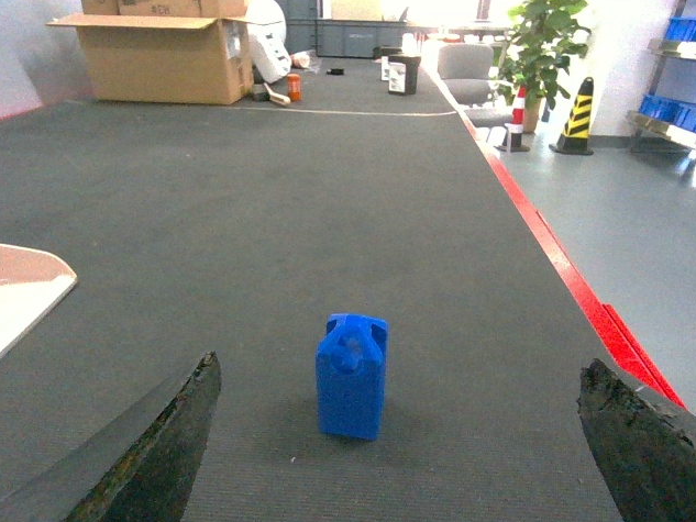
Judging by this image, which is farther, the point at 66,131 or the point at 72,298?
the point at 66,131

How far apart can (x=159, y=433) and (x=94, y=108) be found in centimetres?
160.3

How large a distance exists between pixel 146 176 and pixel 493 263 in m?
0.661

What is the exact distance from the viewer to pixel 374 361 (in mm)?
290

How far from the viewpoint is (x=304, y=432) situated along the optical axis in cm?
33.6

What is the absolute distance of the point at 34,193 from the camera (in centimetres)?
76.5

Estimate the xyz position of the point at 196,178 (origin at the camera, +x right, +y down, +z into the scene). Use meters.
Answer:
(-0.289, -0.157, 0.849)

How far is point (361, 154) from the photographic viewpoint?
1.005m

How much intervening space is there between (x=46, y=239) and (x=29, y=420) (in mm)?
361

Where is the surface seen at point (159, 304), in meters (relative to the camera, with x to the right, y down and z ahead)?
(-0.207, 0.049, 0.488)

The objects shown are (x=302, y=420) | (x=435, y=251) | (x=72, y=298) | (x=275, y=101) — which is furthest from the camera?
(x=275, y=101)

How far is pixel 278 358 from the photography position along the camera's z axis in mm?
409

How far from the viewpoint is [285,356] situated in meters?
0.413

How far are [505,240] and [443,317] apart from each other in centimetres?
23.3

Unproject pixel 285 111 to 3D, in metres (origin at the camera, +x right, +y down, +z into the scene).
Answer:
(-0.193, -0.461, 1.372)

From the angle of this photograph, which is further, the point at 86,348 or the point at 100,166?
the point at 100,166

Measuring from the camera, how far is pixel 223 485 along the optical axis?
29.9 cm

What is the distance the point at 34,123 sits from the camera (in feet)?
3.966

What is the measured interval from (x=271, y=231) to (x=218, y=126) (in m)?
0.660

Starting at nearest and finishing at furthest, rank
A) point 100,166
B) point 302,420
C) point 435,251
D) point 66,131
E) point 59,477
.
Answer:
point 59,477, point 302,420, point 435,251, point 100,166, point 66,131

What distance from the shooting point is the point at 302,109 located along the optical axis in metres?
1.411

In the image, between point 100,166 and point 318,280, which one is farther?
point 100,166

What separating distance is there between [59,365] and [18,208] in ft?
1.461
